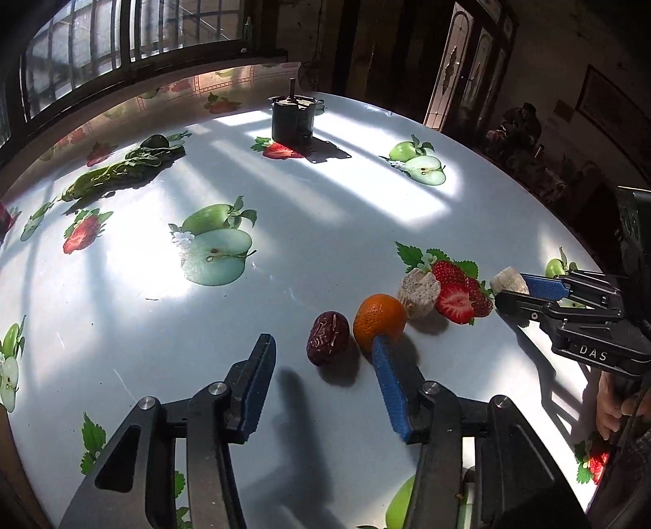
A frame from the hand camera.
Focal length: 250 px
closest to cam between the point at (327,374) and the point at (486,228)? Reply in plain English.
From the camera's viewpoint, the closer of the point at (327,374) and the point at (486,228) is the point at (327,374).
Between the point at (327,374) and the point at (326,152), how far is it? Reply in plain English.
In the real scene, the point at (326,152) and the point at (327,374) are separated by 10.2 inches, point to point.
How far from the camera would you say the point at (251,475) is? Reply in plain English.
The range from the camera to the point at (251,475) is 3.5 inches.
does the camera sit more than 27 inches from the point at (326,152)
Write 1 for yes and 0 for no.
0
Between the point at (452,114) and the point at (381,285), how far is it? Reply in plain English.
The point at (381,285) and the point at (452,114) sit about 122.9 inches from each other.
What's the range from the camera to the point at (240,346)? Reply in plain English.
As far as I can tell, the point at (240,346) is 5.2 inches from the camera.
